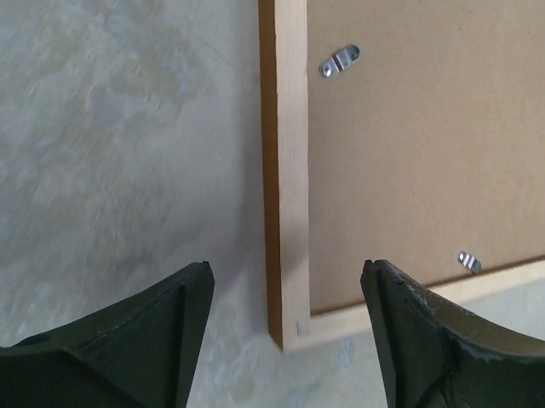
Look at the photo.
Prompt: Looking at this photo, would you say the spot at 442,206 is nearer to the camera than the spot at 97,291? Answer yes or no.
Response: no

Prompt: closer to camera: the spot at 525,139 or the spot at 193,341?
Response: the spot at 193,341

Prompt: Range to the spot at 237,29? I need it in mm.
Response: approx. 160 mm

